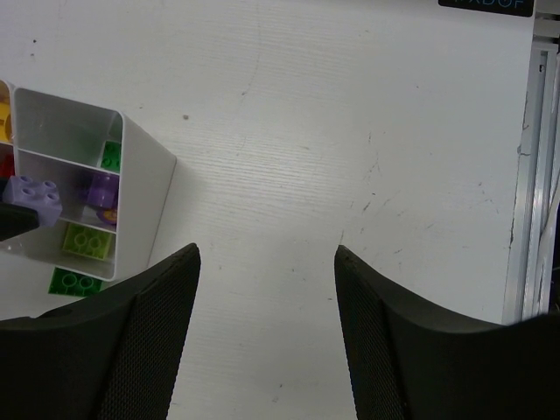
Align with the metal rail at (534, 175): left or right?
right
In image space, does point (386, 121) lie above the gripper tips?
yes
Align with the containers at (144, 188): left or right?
left
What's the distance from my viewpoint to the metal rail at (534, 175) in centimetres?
39.4 cm
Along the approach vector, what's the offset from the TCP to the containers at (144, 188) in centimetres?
14.7 cm
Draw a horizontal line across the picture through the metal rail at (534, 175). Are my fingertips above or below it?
below
